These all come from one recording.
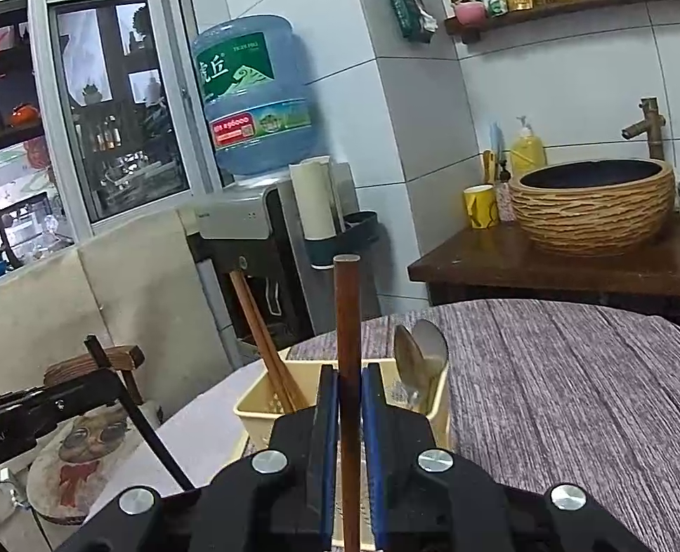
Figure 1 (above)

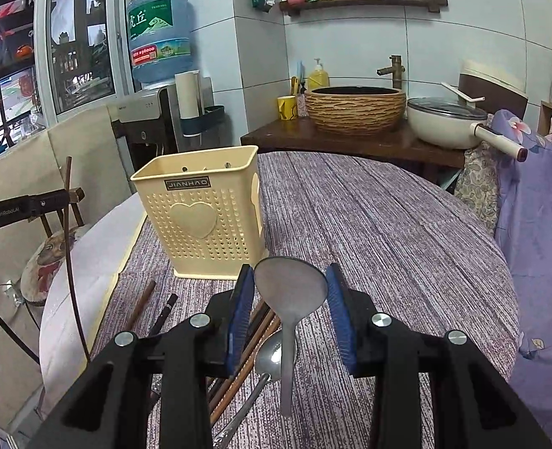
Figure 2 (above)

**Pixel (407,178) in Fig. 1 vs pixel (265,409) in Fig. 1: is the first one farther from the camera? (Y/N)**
Y

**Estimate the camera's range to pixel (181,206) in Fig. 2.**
It's about 0.271 m away.

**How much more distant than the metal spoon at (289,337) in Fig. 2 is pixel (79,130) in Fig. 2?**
0.663 m farther.

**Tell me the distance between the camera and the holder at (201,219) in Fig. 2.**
The depth is 0.279 m.

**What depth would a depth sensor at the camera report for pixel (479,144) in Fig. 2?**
Roughly 0.574 m from the viewpoint.

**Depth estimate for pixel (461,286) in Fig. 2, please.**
0.261 m.

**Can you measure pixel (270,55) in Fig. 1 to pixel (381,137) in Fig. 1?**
I'd say 0.325 m.

